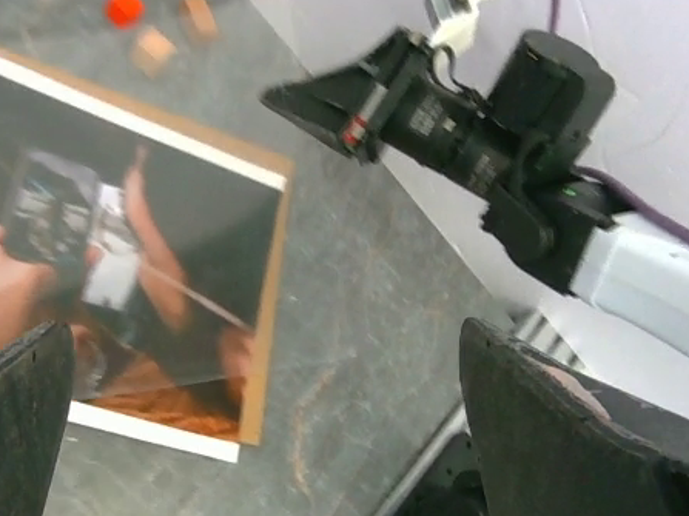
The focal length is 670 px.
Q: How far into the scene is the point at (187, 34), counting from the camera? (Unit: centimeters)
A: That's 71 centimeters.
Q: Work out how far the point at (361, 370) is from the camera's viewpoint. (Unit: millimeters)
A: Somewhere near 671 millimeters.
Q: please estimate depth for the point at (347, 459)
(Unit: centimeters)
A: Somewhere near 62 centimeters.
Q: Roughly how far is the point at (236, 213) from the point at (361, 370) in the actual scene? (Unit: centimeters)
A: Approximately 20 centimeters.
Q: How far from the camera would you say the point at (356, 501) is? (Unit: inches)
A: 24 inches, roughly.
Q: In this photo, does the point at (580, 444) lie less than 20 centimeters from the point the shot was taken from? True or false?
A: True.
